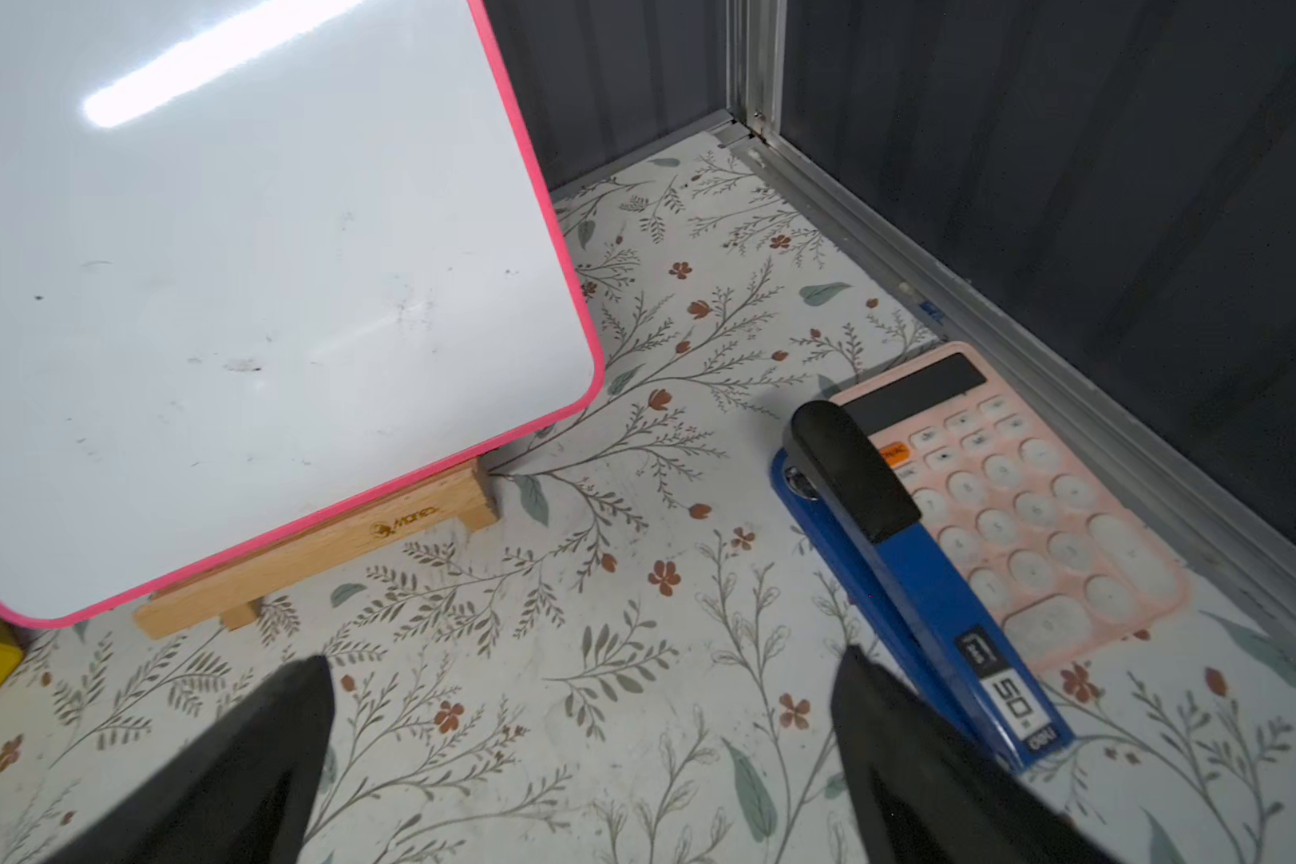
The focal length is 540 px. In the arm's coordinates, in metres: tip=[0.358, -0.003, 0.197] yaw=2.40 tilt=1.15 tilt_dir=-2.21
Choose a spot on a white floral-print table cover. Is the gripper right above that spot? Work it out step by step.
White floral-print table cover: at (587, 664)
Going straight down, the gripper lands at: (689, 782)
Error right in the image ≈ -0.046 m
Error up in the image ≈ 0.046 m
Image right, in the arm's axes = (cos(yaw), sin(yaw)) = (cos(2.40), sin(2.40)) = (-0.737, 0.675)
Image up, in the arm's axes = (-sin(yaw), cos(yaw)) = (-0.675, -0.737)
Move = error right * image right + error up * image up = -0.046 * (-0.737, 0.675) + 0.046 * (-0.675, -0.737) = (0.003, -0.065) m
New position = tip + move = (0.358, -0.003) + (0.003, -0.065) = (0.361, -0.068) m
Distance to move = sqrt(0.003^2 + (-0.065)^2) = 0.065 m
Lined up (within 0.02 m)? 0.065 >= 0.02, so no
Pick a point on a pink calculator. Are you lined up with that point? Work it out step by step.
Pink calculator: at (1060, 561)
Going straight down, the gripper lands at: (689, 782)
Error right in the image ≈ 0.173 m
Error up in the image ≈ 0.072 m
Image right, in the arm's axes = (cos(yaw), sin(yaw)) = (cos(2.40), sin(2.40)) = (-0.737, 0.675)
Image up, in the arm's axes = (-sin(yaw), cos(yaw)) = (-0.675, -0.737)
Move = error right * image right + error up * image up = 0.173 * (-0.737, 0.675) + 0.072 * (-0.675, -0.737) = (-0.176, 0.064) m
New position = tip + move = (0.358, -0.003) + (-0.176, 0.064) = (0.182, 0.061) m
Distance to move = sqrt((-0.176)^2 + 0.064^2) = 0.187 m
Lined up (within 0.02 m)? 0.187 >= 0.02, so no
